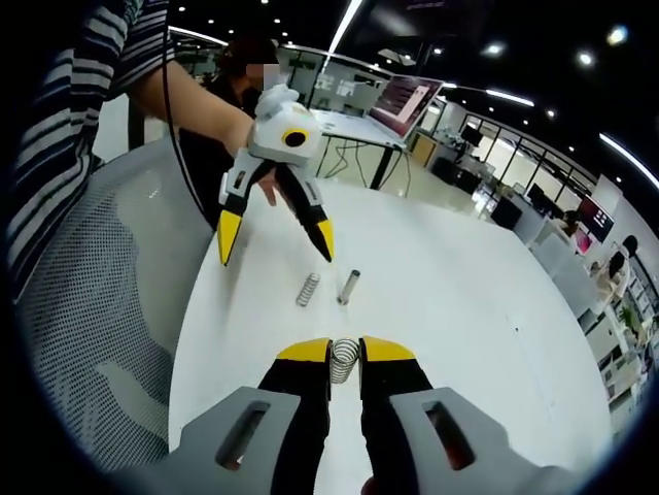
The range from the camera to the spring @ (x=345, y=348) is 118 millimetres.
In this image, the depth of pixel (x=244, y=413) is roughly 45 millimetres.
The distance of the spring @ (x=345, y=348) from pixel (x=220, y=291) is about 201 millimetres.
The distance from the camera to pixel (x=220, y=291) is 247 millimetres.
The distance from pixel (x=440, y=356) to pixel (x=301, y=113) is 353 millimetres.
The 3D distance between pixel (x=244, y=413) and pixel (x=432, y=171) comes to 5134 millimetres.
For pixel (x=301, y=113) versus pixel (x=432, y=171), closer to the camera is pixel (x=301, y=113).
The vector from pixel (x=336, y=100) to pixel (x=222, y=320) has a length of 5489 millimetres.
